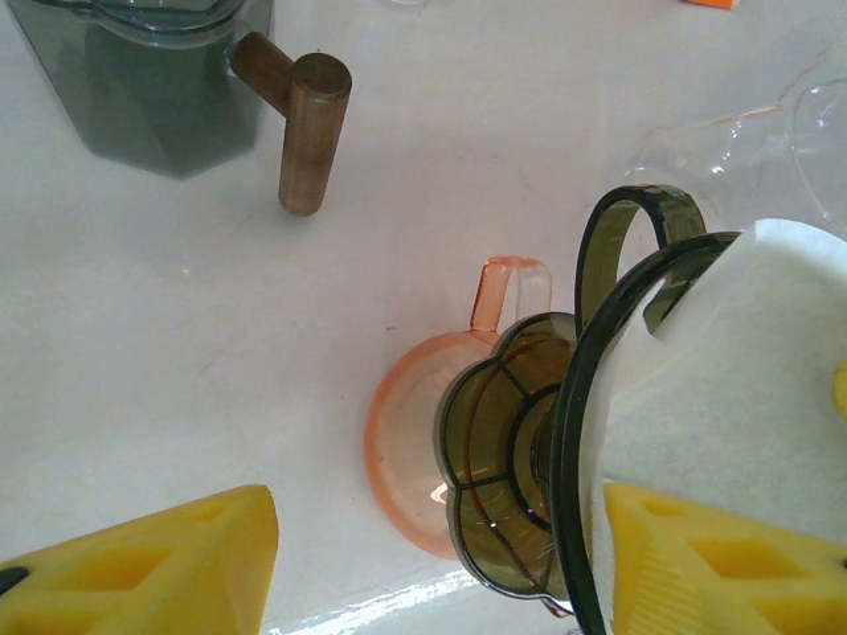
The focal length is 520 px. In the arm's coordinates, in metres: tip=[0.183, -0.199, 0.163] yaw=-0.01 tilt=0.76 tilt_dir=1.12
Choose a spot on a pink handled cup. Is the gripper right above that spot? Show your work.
Pink handled cup: pixel (404, 457)
Where the gripper would land: (307, 466)
Offset right in the image ~ 0.045 m
Offset up in the image ~ 0.003 m
Image right, in the arm's axes = (cos(yaw), sin(yaw)) = (cos(-0.01), sin(-0.01)) = (1.000, -0.010)
Image up, in the arm's axes = (-sin(yaw), cos(yaw)) = (0.010, 1.000)
Move = offset right * image right + offset up * image up = 0.045 * (1.000, -0.010) + 0.003 * (0.010, 1.000) = (0.045, 0.003) m
Goal = tip + move = (0.183, -0.199) + (0.045, 0.003) = (0.228, -0.196) m
Distance to move = sqrt(0.045**2 + 0.003**2) = 0.045 m
Lined up (within 0.02 m)? 0.045 >= 0.02, so no
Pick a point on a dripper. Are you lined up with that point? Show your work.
Dripper: pixel (510, 463)
Where the gripper would land: (307, 466)
Offset right in the image ~ 0.051 m
Offset up in the image ~ 0.005 m
Image right, in the arm's axes = (cos(yaw), sin(yaw)) = (cos(-0.01), sin(-0.01)) = (1.000, -0.010)
Image up, in the arm's axes = (-sin(yaw), cos(yaw)) = (0.010, 1.000)
Move = offset right * image right + offset up * image up = 0.051 * (1.000, -0.010) + 0.005 * (0.010, 1.000) = (0.051, 0.004) m
Goal = tip + move = (0.183, -0.199) + (0.051, 0.004) = (0.234, -0.195) m
Distance to move = sqrt(0.051**2 + 0.004**2) = 0.051 m
Lined up (within 0.02 m)? 0.051 >= 0.02, so no
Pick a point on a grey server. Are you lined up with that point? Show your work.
Grey server: pixel (159, 93)
Where the gripper would land: (307, 466)
Offset right in the image ~ -0.064 m
Offset up in the image ~ 0.129 m
Image right, in the arm's axes = (cos(yaw), sin(yaw)) = (cos(-0.01), sin(-0.01)) = (1.000, -0.010)
Image up, in the arm's axes = (-sin(yaw), cos(yaw)) = (0.010, 1.000)
Move = offset right * image right + offset up * image up = -0.064 * (1.000, -0.010) + 0.129 * (0.010, 1.000) = (-0.063, 0.130) m
Goal = tip + move = (0.183, -0.199) + (-0.063, 0.130) = (0.120, -0.069) m
Distance to move = sqrt((-0.063)**2 + 0.130**2) = 0.144 m
Lined up (within 0.02 m)? 0.144 >= 0.02, so no
